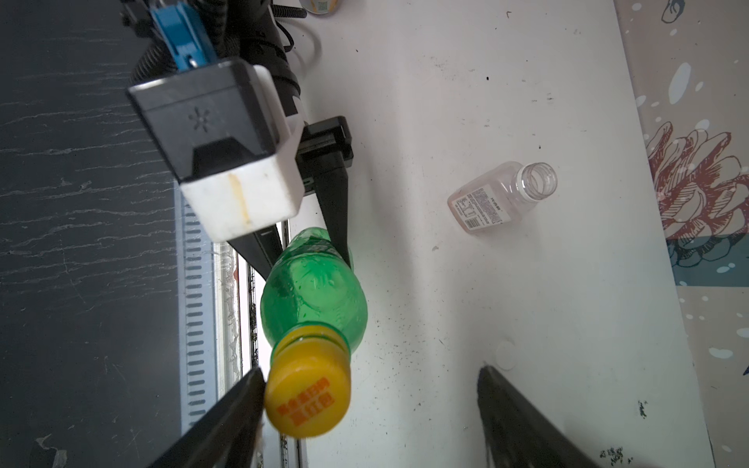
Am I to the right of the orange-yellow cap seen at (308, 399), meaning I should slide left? Yes
